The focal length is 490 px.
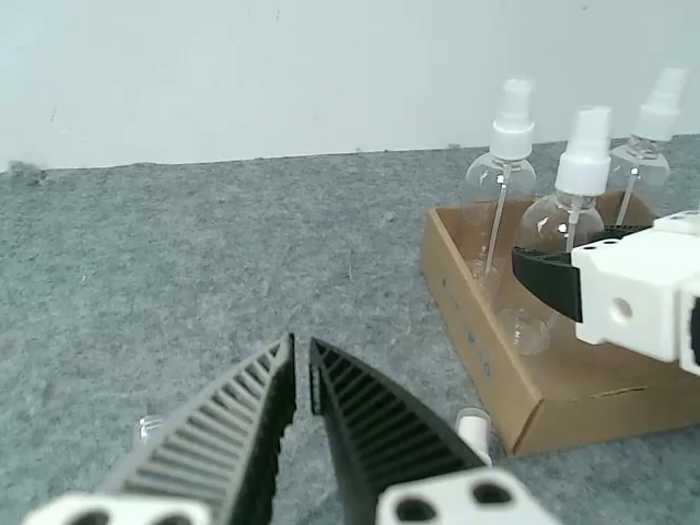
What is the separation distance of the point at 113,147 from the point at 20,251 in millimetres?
129

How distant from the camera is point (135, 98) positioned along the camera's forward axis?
0.42 meters

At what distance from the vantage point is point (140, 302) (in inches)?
12.66

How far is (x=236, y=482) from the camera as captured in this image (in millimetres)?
79

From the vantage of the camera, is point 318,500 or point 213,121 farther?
point 213,121

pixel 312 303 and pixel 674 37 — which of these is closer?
pixel 312 303

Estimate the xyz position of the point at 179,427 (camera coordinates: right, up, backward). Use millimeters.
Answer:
(-31, -30, -90)

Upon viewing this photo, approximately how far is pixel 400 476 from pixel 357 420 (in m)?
0.02

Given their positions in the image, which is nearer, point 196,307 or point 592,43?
point 196,307

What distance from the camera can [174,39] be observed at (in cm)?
39.6

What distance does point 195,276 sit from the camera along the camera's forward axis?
0.34 metres

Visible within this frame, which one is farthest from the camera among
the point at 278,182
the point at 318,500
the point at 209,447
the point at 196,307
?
the point at 278,182

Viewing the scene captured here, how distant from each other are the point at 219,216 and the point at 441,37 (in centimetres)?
24.6

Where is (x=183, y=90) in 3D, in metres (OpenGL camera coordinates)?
(-0.140, 0.148, -0.421)

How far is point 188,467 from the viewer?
0.08 m

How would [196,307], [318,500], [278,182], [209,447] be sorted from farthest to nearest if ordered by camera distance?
1. [278,182]
2. [196,307]
3. [318,500]
4. [209,447]

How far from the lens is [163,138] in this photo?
443 mm

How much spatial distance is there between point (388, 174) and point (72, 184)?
0.28 meters

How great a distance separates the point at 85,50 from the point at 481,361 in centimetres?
37.6

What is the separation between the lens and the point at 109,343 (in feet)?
0.97

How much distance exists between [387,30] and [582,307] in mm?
315

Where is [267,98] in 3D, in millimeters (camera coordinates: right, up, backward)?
(-72, 146, -438)

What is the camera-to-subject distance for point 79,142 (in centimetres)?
43.1
